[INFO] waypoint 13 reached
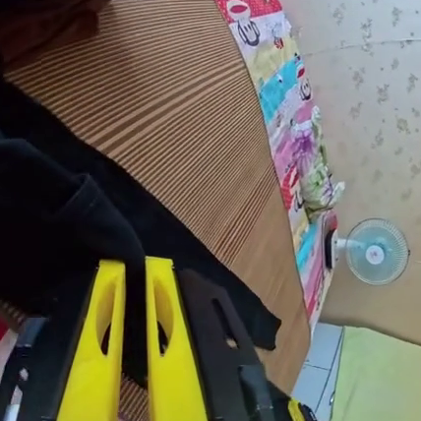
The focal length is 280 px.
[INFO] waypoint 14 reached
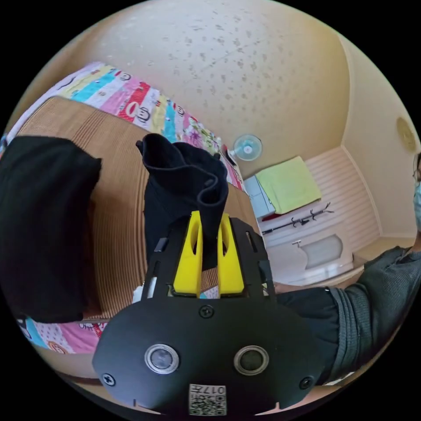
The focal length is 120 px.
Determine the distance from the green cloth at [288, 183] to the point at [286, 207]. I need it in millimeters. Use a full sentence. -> In the real scene, the green cloth at [288, 183] and the point at [286, 207] are separated by 460 millimetres, point to point.
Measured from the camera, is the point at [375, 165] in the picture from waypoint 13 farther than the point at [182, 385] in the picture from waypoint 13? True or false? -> True
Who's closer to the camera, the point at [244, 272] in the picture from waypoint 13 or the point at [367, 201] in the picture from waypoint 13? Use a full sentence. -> The nearer to the camera, of the point at [244, 272] in the picture from waypoint 13 and the point at [367, 201] in the picture from waypoint 13, is the point at [244, 272] in the picture from waypoint 13.
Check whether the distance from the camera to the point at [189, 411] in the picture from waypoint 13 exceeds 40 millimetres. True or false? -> True
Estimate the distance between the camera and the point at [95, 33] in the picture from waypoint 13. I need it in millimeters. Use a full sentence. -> Looking through the camera, the point at [95, 33] in the picture from waypoint 13 is about 353 millimetres away.
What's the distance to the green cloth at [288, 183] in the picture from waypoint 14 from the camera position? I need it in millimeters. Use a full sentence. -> From the lens, the green cloth at [288, 183] in the picture from waypoint 14 is about 2108 millimetres away.
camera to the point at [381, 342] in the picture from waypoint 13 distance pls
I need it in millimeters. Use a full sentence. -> From where the picture was taken, the point at [381, 342] in the picture from waypoint 13 is about 2011 millimetres away.
